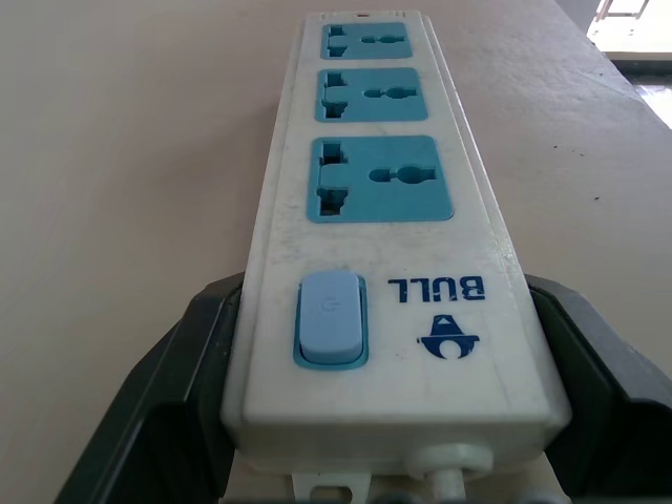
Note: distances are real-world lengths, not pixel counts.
Measured point to point, point (654, 174) and point (511, 328) are 13.6 centimetres apart.
Between point (654, 174) and point (360, 275), the one lying at greater depth is point (654, 174).
The range from the camera to point (488, 410) is 6.4 centimetres.
The vector from point (461, 172) to point (253, 450) has a length of 7.8 centimetres.
